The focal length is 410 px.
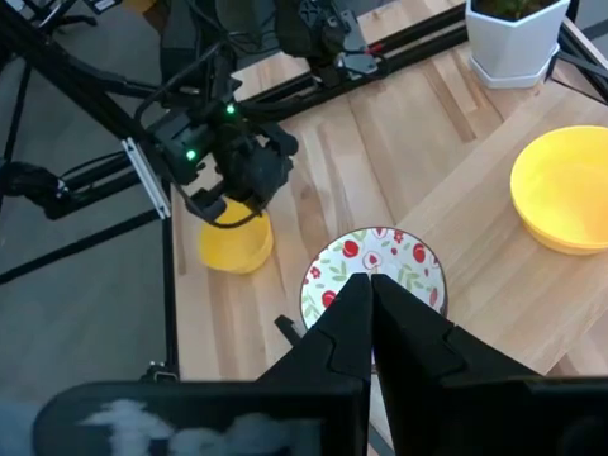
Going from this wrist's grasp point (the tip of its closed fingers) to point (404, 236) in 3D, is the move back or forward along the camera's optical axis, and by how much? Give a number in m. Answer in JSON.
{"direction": "forward", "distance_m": 0.236}

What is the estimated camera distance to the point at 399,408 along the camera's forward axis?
0.076 metres

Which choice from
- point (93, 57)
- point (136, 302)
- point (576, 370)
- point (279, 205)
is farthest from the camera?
point (93, 57)

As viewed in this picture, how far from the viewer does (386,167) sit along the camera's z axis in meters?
0.648

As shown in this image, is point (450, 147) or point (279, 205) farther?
point (279, 205)

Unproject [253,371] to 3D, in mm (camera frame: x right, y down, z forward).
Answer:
(-69, 202, 587)

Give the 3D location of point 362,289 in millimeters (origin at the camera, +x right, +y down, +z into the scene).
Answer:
(14, 14, 93)

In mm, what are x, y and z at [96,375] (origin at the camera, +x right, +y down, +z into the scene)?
(-849, 609, 1765)

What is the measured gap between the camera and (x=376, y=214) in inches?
24.36

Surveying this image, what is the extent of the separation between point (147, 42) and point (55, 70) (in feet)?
7.974

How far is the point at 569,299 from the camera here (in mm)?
346

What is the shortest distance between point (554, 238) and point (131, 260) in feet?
6.349

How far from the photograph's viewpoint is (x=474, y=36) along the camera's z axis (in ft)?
1.919

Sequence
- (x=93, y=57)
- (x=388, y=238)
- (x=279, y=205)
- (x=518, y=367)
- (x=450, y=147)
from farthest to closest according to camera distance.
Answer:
(x=93, y=57) > (x=279, y=205) > (x=450, y=147) > (x=388, y=238) > (x=518, y=367)

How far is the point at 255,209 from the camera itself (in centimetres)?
55.0

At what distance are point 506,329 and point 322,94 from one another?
53.6cm

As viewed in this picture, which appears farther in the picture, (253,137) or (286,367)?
(253,137)

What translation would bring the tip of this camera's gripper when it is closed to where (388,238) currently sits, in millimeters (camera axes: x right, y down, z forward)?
(53, -9, 242)

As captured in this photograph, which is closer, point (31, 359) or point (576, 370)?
point (576, 370)

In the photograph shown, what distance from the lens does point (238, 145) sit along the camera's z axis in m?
0.514

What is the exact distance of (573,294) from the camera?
0.347m

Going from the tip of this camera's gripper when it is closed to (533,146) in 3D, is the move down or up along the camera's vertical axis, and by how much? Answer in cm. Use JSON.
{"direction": "up", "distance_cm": 9.4}

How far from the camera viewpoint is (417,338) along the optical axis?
0.223 ft

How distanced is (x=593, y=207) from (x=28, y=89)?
357.3cm

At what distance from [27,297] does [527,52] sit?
237.5 centimetres

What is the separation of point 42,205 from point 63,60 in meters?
0.363

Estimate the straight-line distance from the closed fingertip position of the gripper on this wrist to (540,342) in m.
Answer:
0.309
